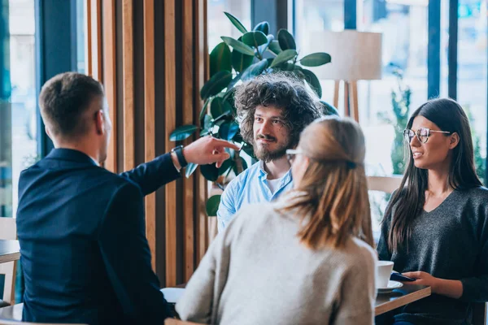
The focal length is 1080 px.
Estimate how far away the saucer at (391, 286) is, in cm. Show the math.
Opposite edges: (377, 292), (401, 282)
Physical size ≈ 8.2 cm
Apparent size = √((401 − 377)² + (292 − 282)²) = 26 px
Distance from the camera = focal length × physical size / apparent size = 1080 × 8.2 / 26 = 340.6 cm
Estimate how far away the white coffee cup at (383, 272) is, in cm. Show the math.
Opposite edges: (385, 260), (383, 288)
Physical size ≈ 8.9 cm
Apparent size = √((385 − 383)² + (288 − 260)²) = 28 px
Distance from the camera = focal length × physical size / apparent size = 1080 × 8.9 / 28 = 343.3 cm
